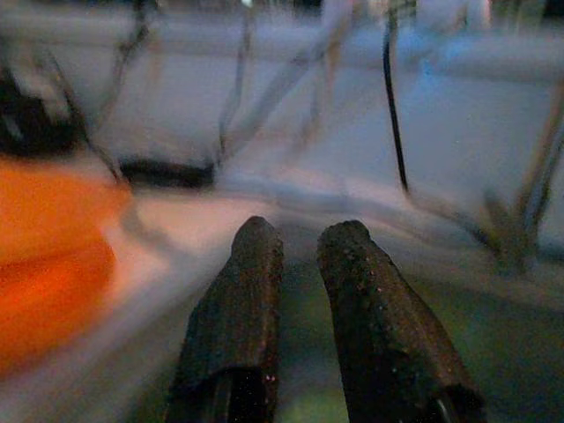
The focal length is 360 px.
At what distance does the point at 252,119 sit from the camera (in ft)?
1.56

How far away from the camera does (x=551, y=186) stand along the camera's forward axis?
13.85 inches

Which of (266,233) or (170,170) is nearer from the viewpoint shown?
(266,233)

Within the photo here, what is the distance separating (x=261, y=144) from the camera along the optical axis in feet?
1.62

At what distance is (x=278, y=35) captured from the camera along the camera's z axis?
1.405 feet

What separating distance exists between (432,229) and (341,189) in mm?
124

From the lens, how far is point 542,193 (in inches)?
13.75

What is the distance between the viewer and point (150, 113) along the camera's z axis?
552mm

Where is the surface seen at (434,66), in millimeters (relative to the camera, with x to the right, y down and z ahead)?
(167, -155, 381)

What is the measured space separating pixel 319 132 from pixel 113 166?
0.33m

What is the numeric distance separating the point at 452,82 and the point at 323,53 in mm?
148

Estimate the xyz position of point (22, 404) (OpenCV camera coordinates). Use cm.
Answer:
(-12.8, 9.7, 17.3)

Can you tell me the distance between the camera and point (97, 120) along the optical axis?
23.48 inches

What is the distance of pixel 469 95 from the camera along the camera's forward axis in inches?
14.87

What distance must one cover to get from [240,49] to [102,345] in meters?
0.38

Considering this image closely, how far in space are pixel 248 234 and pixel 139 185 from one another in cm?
45.6

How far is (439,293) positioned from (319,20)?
0.33 m

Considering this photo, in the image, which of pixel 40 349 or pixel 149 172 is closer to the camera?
pixel 40 349

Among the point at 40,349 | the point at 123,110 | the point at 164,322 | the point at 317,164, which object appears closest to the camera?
the point at 40,349

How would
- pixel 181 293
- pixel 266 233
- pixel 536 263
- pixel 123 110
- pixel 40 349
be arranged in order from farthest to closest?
pixel 123 110 > pixel 536 263 > pixel 181 293 > pixel 40 349 > pixel 266 233

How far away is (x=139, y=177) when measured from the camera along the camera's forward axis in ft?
1.67

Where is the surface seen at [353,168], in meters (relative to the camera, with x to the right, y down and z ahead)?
(0.093, -0.052, 0.456)

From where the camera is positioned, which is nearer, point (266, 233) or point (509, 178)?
point (266, 233)
